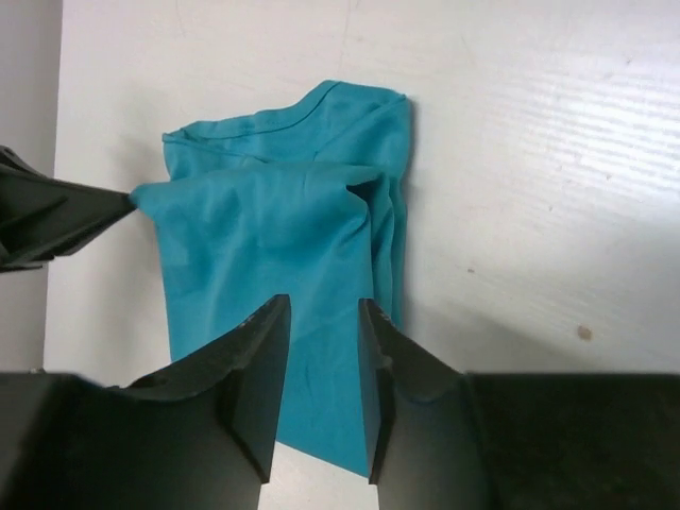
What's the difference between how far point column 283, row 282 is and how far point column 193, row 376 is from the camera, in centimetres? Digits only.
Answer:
19.5
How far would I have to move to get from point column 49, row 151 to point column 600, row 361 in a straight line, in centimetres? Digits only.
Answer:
74.8
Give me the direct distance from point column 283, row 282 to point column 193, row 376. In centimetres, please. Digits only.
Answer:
19.6
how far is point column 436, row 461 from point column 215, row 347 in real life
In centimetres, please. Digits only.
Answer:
5.8
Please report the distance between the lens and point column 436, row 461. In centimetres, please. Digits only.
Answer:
5.7
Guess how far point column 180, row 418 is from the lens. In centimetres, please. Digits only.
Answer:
6.0
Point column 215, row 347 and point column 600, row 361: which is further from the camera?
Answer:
point column 600, row 361
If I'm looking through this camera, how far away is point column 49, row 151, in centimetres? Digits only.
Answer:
62.9
